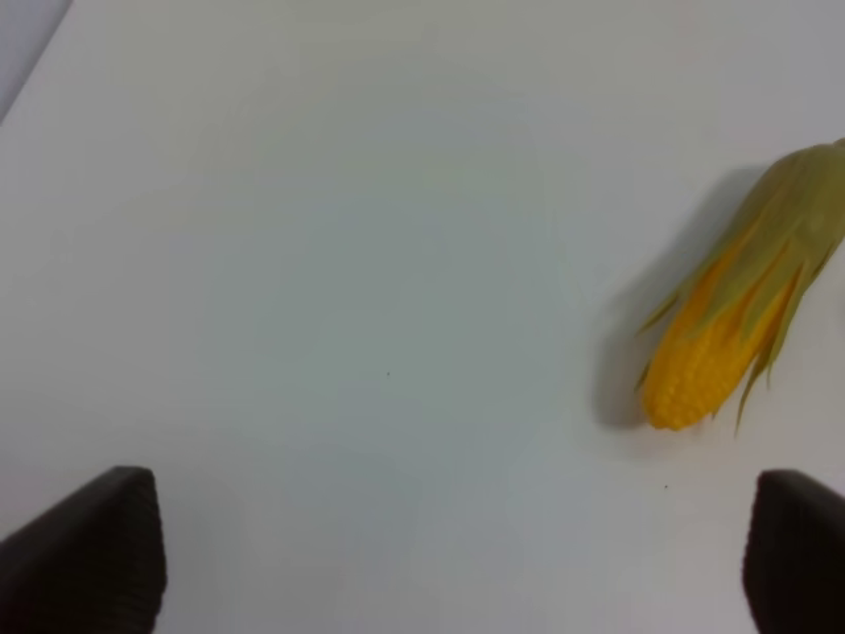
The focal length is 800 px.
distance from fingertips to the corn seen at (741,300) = 0.274 m.
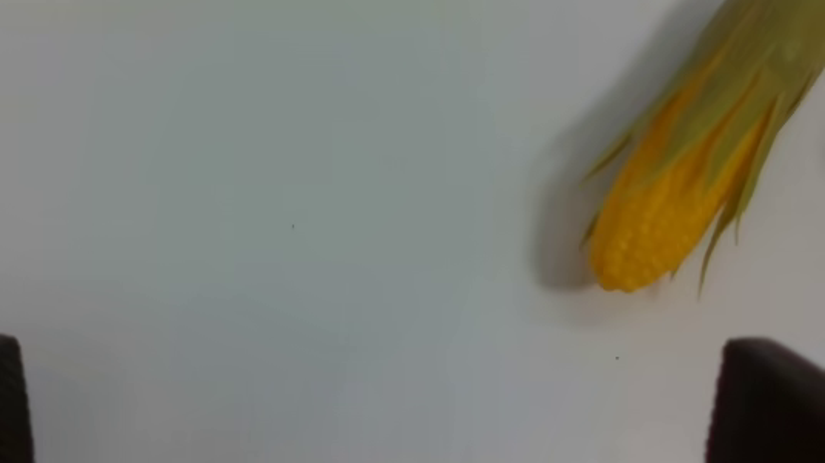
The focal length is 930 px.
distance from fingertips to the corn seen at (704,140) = 0.274 m.
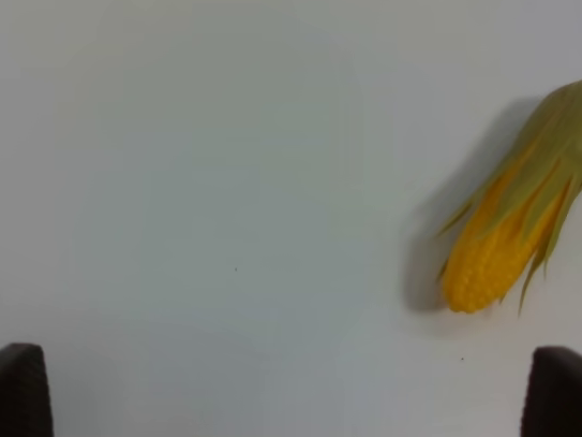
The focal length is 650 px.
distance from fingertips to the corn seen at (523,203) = 0.274 m.
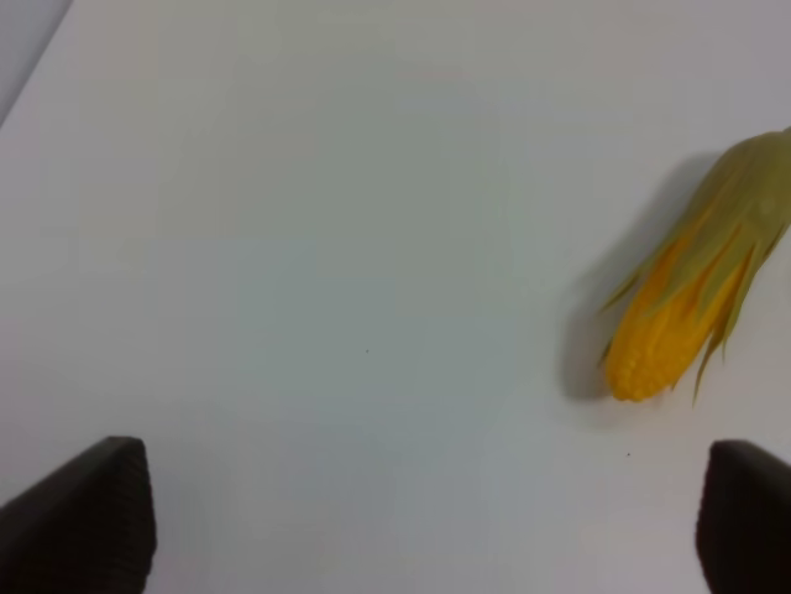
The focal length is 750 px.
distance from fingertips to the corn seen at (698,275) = 0.275 m.
